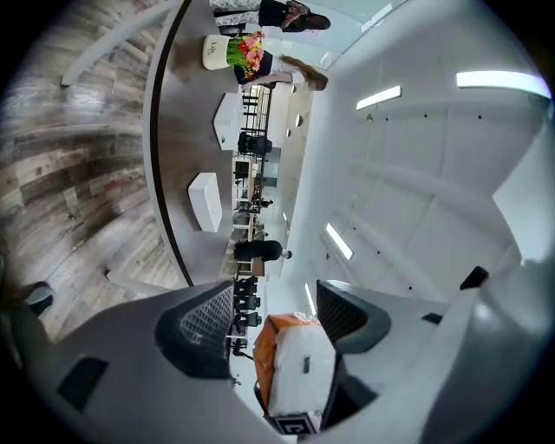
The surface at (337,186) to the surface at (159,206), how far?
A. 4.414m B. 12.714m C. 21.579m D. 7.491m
A

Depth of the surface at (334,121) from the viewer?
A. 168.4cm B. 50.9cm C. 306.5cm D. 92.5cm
C

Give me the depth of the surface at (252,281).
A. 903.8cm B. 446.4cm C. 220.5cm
B

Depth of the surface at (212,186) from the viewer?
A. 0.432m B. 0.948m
A

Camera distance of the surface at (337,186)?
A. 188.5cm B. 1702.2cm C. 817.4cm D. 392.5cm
D

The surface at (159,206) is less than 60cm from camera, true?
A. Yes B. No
A

